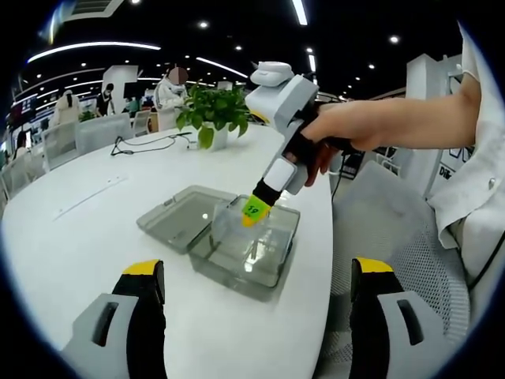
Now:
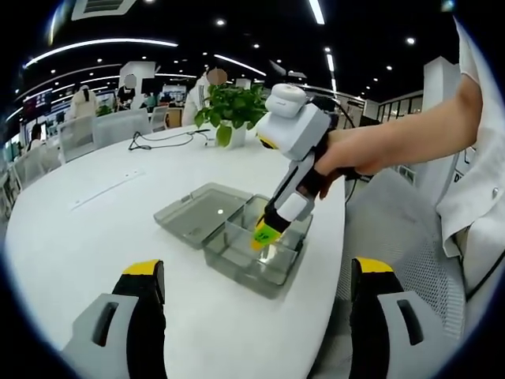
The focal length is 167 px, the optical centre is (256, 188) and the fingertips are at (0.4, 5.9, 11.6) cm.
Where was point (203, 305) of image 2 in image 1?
[193, 312]
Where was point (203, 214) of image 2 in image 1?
[187, 218]
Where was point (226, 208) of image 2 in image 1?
[210, 212]
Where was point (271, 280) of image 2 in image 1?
[261, 283]
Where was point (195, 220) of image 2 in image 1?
[179, 224]
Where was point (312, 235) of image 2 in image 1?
[301, 234]
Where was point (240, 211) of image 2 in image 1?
[225, 213]
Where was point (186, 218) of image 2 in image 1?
[170, 222]
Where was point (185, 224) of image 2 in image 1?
[168, 229]
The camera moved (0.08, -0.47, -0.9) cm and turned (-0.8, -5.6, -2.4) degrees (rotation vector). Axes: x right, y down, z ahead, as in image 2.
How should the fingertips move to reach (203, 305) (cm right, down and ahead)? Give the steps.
Match in image 1: (193, 312)
Lens distortion: too large to triangulate
Depth by eye ~ 16.0 cm
Right of the camera ~ -6.5 cm
Down from the camera ~ 14.3 cm
Offset = (right, down, depth) - fingertips = (-6.5, 14.3, 16.0) - (0.4, 5.9, 11.6) = (-6.9, 8.4, 4.4) cm
Is that point where the fingertips would close? no
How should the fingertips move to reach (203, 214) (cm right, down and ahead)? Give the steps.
Match in image 1: (187, 218)
Lens distortion: small
Without the rotation = (187, 218) rotated by (0.8, 5.6, 2.4) degrees = (204, 212)
Disparity in y = 212 - 214 = -2 px, too small to triangulate
Depth by eye ~ 28.2 cm
Right of the camera ~ -9.2 cm
Down from the camera ~ 4.5 cm
Offset = (right, down, depth) - fingertips = (-9.2, 4.5, 28.2) - (0.4, 5.9, 11.6) = (-9.6, -1.4, 16.6) cm
Is that point where the fingertips would close? no
